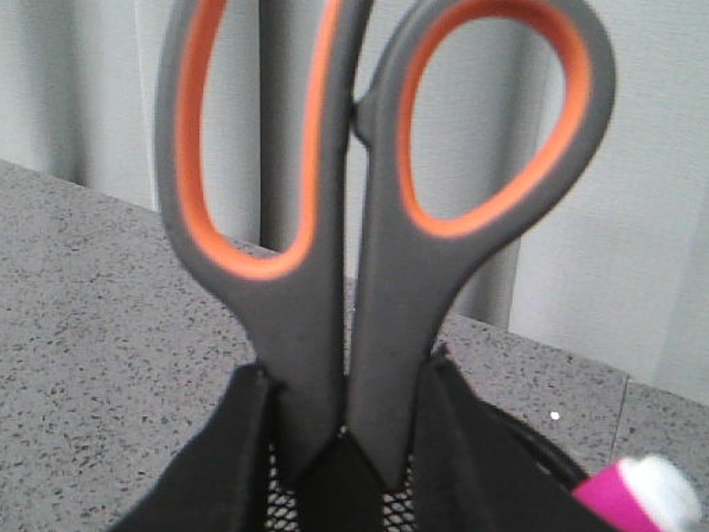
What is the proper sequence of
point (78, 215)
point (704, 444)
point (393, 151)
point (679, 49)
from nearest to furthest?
point (393, 151)
point (679, 49)
point (704, 444)
point (78, 215)

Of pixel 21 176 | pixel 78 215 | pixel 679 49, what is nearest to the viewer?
pixel 679 49

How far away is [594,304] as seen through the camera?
340 millimetres

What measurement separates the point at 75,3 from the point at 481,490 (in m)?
0.454

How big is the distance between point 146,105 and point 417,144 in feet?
0.559

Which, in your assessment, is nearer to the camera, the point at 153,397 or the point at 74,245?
the point at 153,397

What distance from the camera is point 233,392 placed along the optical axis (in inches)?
4.05

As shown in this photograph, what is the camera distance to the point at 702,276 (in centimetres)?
30.8

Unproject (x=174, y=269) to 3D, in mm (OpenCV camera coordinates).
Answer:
(-98, 2, 370)

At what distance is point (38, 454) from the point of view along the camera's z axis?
0.825ft

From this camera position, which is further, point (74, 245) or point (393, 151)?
point (74, 245)

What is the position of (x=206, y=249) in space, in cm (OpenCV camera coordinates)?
(-2.6, -0.3, 11.9)

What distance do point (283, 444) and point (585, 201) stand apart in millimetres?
242

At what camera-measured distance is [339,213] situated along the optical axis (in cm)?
12.3

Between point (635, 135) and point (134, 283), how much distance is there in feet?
0.826

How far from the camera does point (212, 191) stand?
0.417 meters

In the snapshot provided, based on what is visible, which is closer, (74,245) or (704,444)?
(704,444)

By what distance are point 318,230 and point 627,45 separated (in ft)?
0.717

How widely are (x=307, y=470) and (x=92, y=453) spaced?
165 mm

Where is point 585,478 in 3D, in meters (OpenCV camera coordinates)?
(0.050, 0.045, 0.151)

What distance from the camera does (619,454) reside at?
291 mm

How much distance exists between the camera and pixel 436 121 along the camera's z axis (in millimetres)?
342

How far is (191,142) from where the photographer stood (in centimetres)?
12.2
